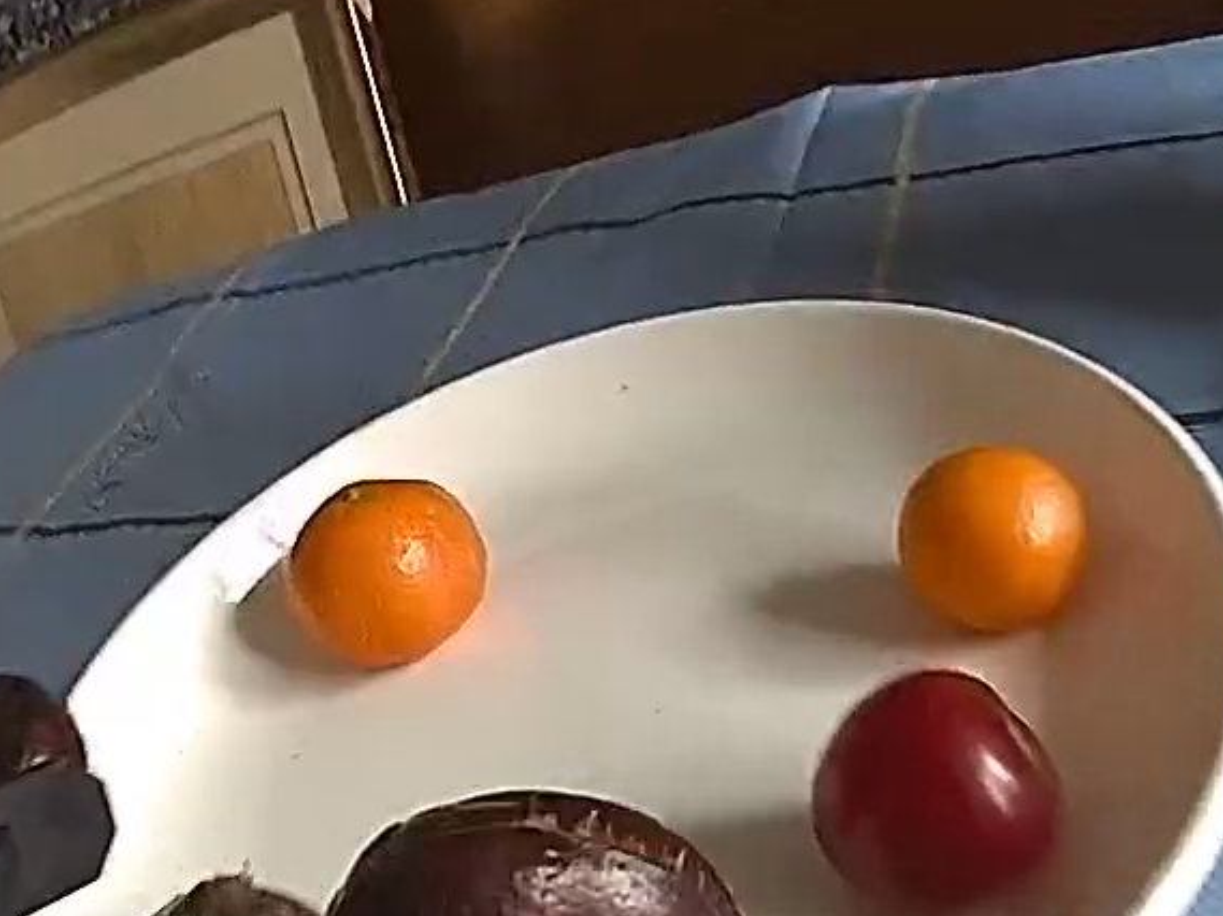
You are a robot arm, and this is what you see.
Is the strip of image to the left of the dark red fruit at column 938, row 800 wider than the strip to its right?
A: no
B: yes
B
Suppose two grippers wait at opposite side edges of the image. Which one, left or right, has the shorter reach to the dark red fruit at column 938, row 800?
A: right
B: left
A
